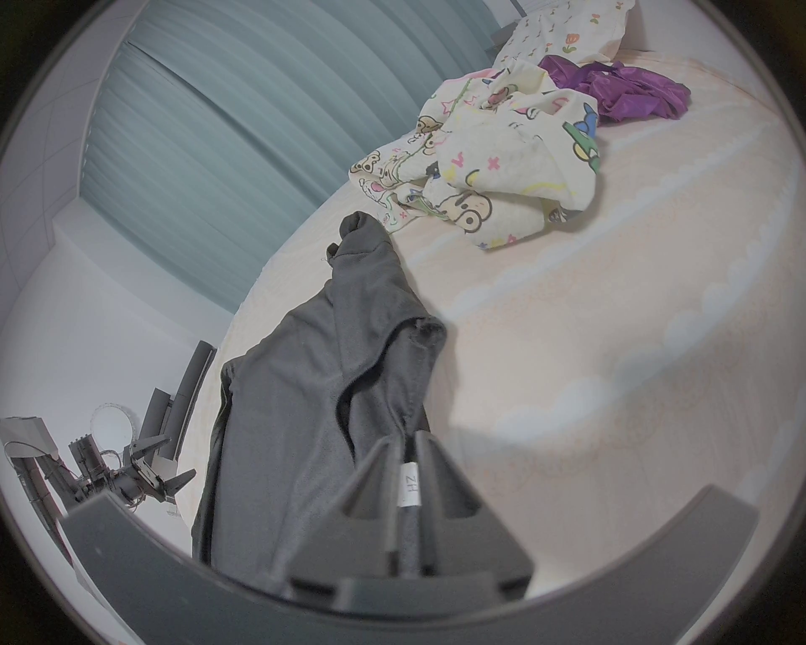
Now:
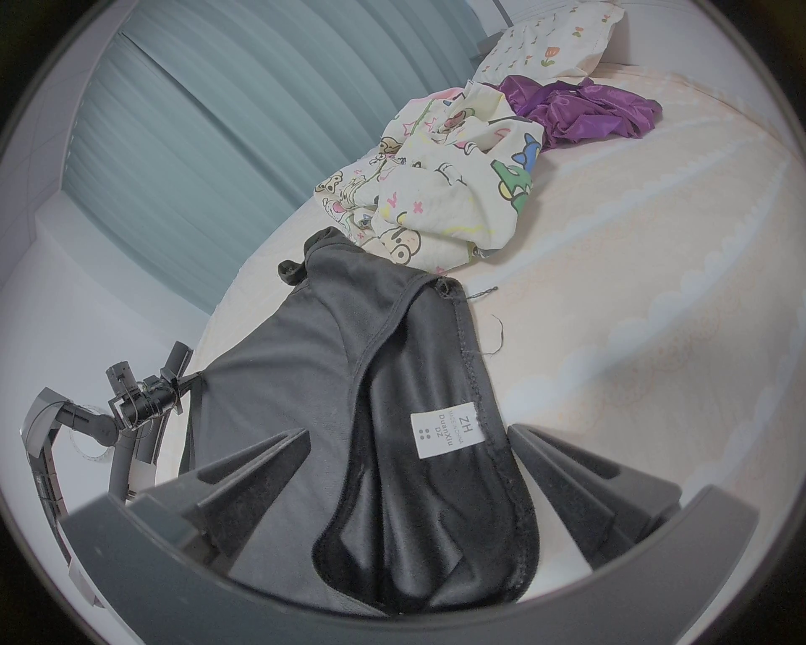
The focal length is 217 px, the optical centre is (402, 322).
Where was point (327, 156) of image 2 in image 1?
[346, 152]
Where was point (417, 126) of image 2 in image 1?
[456, 105]
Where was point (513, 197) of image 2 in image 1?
[589, 158]
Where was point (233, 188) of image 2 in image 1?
[253, 188]
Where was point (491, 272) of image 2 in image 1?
[568, 241]
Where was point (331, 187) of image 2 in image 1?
[369, 166]
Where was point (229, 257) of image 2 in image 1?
[251, 257]
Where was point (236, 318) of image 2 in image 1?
[261, 313]
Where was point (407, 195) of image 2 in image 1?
[479, 152]
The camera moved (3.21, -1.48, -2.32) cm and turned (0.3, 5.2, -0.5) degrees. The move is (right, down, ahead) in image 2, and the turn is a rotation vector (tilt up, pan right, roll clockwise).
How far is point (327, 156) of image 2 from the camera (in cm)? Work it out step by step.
Same point in image 1: (346, 152)
Lens distortion: too large to triangulate
Depth by eye ≈ 110.2 cm
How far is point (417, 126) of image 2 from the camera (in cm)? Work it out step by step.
Same point in image 1: (456, 105)
Lens distortion: too large to triangulate
Depth by eye ≈ 22.0 cm
